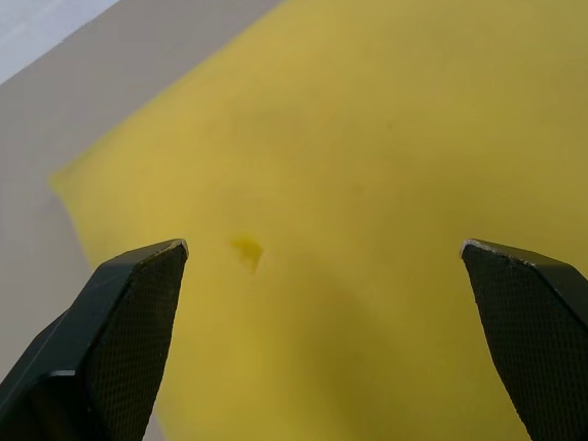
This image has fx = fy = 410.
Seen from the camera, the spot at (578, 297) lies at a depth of 6.7 centimetres.
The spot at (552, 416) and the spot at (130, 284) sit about 7.5 centimetres from each other.
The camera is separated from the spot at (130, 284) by 6.8 centimetres.
